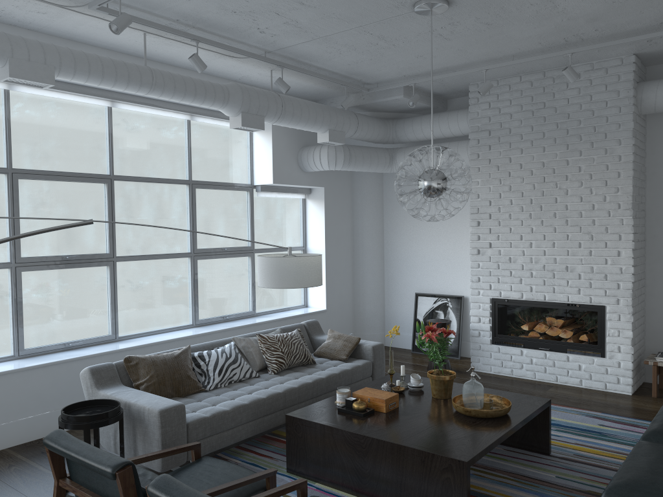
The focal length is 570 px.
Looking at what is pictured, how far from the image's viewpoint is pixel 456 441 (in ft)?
10.9

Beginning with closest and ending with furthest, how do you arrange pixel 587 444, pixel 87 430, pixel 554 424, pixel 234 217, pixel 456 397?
pixel 87 430 → pixel 456 397 → pixel 587 444 → pixel 554 424 → pixel 234 217

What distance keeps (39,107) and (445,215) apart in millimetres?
19399

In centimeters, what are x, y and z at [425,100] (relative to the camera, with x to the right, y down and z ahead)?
(111, -175, 678)

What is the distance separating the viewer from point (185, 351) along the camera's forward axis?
178 inches

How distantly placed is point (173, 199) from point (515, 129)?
66.9ft

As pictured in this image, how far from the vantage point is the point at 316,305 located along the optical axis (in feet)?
24.6

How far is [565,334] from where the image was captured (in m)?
5.85

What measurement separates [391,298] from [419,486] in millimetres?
4683

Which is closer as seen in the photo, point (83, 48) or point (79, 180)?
point (83, 48)

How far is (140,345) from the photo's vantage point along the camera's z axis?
17.3ft

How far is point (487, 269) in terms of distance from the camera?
6.34 metres

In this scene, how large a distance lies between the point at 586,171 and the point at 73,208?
62.8ft

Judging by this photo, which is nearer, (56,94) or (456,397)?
(456,397)

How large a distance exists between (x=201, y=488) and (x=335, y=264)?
474 cm

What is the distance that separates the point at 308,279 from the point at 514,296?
3.28 meters

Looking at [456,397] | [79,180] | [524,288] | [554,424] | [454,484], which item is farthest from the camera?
[524,288]

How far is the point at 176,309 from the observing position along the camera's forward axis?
2426 centimetres

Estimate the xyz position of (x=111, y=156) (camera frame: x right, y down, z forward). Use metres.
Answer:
(-2.06, -0.87, 5.39)

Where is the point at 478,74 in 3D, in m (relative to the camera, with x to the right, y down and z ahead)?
(1.54, -1.82, 6.02)

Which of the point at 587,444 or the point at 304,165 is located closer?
the point at 587,444

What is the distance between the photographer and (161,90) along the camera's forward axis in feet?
15.2

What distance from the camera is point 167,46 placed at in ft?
16.3
